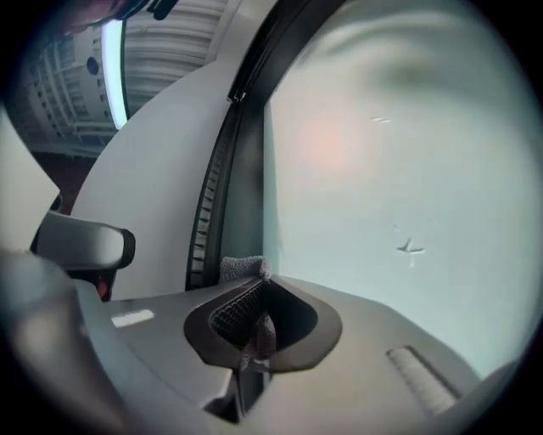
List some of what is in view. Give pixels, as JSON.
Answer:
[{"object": "grey cloth", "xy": [245, 267]}]

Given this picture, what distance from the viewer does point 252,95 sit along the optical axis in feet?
0.899
